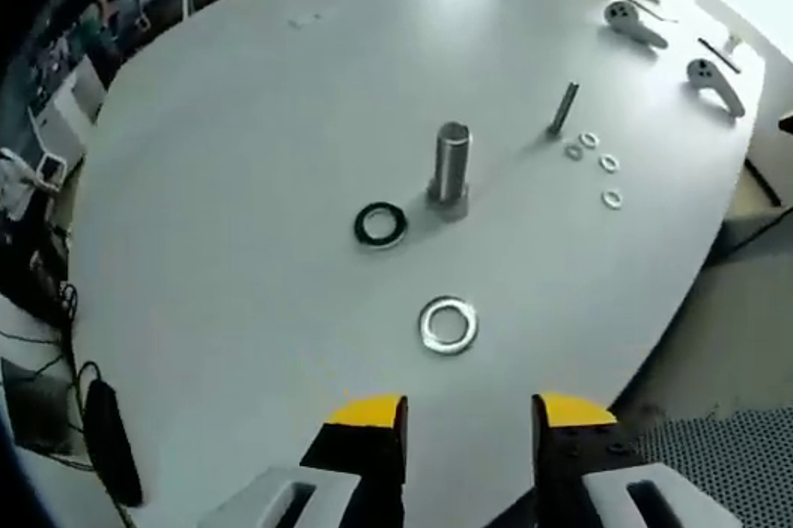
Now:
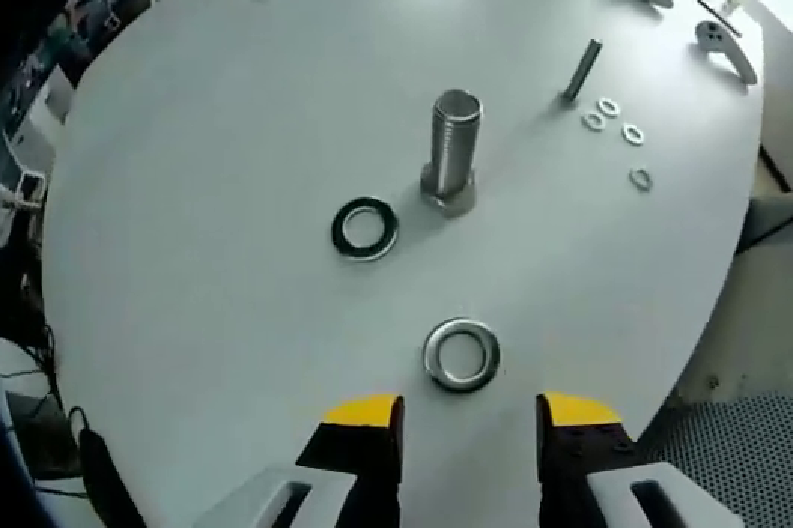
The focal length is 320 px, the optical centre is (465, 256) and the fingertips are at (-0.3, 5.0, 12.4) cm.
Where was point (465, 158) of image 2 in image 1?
[459, 174]
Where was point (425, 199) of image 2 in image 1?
[430, 205]
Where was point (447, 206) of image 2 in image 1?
[447, 212]
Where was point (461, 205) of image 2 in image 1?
[457, 212]
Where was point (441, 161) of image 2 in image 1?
[442, 176]
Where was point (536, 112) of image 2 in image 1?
[525, 142]
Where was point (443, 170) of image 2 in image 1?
[443, 183]
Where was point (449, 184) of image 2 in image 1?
[447, 194]
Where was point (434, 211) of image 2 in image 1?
[436, 215]
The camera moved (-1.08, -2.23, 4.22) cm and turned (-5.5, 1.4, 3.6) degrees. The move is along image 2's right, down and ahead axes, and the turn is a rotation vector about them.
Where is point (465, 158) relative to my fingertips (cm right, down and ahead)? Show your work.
Match in image 1: (459, 174)
Lens distortion: small
Without the rotation = (459, 174) rotated by (5.5, -1.4, -3.6) degrees = (445, 141)
Shift in x = 445 - 465 = -20 px
Pixels from centre = 445 - 465 = -20 px
Depth = (focal length · move right - pixels from centre · move ahead) / shift = (320 · (-1.08) - (-20) · 4.22) / (-20) = (-345.6 - (-84.4)) / (-20) = -261.2 / (-20) = 13.1 cm
Right of the camera ≈ 0.0 cm
Down from the camera ≈ -4.2 cm
From the fingertips = (right, down, depth) - fingertips = (0.0, -4.2, 13.1) - (-0.3, 5.0, 12.4) = (0.3, -9.2, 0.7) cm
Would the fingertips close on that exact spot? no
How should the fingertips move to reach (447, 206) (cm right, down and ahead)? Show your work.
Match in image 1: (447, 212)
Lens distortion: small
Without the rotation = (447, 212) rotated by (5.5, -1.4, -3.6) degrees = (435, 182)
Shift in y = 182 - 206 = -24 px
Pixels from centre = 182 - 256 = -74 px
Depth = (focal length · move down - pixels from centre · move ahead) / shift = (320 · (-2.23) - (-74) · 4.22) / (-24) = (-713.6 - (-312.28)) / (-24) = -401.32 / (-24) = 16.7 cm
Right of the camera = (x - centre x) · depth / focal length = (447 - 465) · 16.7 / 320 = -0.9 cm
Down from the camera = (y - centre y) · depth / focal length = (206 - 256) · 16.7 / 320 = -2.6 cm
From the fingertips = (right, down, depth) - fingertips = (-0.9, -2.6, 16.7) - (-0.3, 5.0, 12.4) = (-0.6, -7.6, 4.3) cm
Would the fingertips close on that exact spot? no
